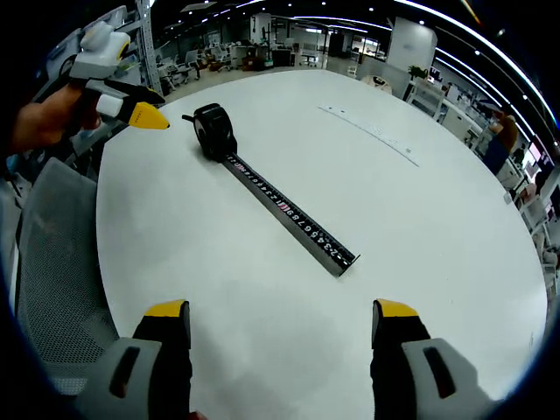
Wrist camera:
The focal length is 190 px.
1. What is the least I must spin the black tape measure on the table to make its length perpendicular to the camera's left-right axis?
46 degrees
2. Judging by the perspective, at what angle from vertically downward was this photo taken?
36 degrees
